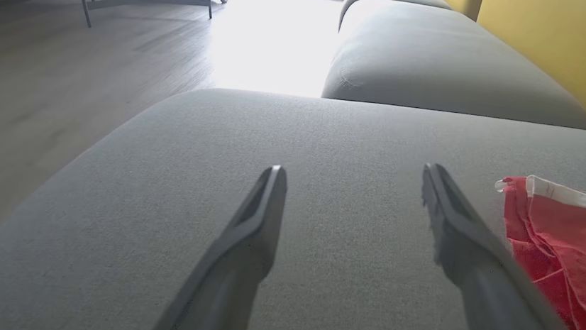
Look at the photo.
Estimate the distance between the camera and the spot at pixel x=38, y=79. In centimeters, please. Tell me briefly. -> 136.1 centimetres, roughly.
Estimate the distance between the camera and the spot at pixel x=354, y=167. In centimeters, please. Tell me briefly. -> 35.7 centimetres, roughly.
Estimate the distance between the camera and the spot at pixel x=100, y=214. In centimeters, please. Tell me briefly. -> 32.3 centimetres, roughly.
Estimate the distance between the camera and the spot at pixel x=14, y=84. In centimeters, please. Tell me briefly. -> 131.6 centimetres, roughly.
